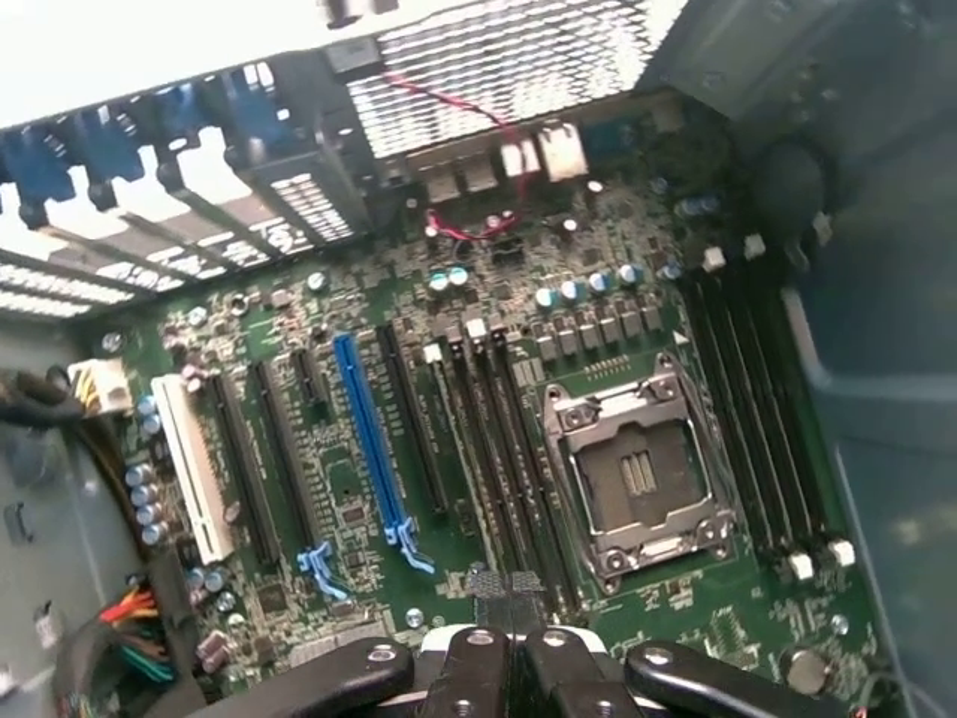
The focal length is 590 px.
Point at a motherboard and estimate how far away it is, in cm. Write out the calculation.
Location: (404, 433)
Edges: (185, 568), (805, 391)
Size in the image = √((805 - 185)² + (568 - 391)²) = 645 px
Physical size ≈ 30.9 cm
Depth = focal length · physical size / size in the image = 590 · 30.9 / 645 = 28.3 cm
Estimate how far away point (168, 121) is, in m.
0.165
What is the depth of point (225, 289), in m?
0.280
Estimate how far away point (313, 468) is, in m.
0.280
